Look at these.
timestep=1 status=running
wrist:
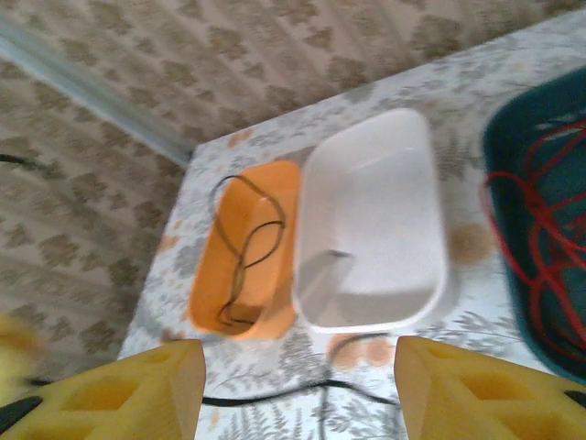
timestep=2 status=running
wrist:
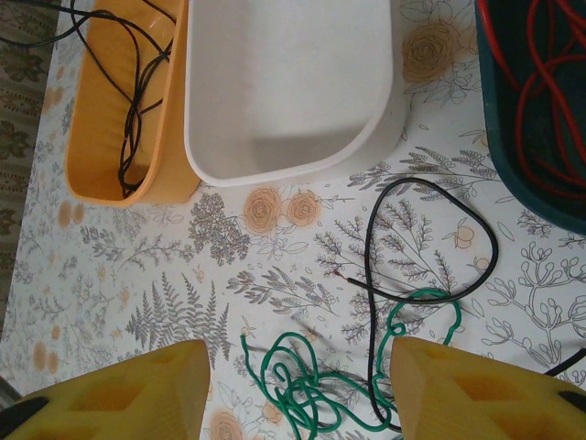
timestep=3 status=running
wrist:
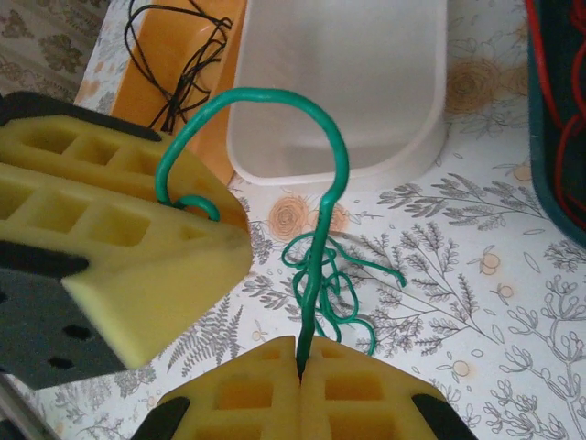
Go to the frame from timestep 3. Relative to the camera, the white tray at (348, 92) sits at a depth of 12.2 inches.
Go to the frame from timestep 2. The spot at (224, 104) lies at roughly 11.9 inches from the camera.
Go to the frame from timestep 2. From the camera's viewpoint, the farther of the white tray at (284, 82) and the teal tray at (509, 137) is the white tray.
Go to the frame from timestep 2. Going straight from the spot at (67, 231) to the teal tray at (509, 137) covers 21.0 inches.
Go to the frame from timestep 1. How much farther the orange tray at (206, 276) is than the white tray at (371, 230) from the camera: 3.4 inches.
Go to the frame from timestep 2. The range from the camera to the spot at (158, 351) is 3.3 inches.
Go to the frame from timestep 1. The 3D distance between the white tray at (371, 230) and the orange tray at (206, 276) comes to 9.7 inches.
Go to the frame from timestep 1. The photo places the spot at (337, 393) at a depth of 14.8 inches.
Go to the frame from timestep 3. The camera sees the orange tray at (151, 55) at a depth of 16.2 inches.
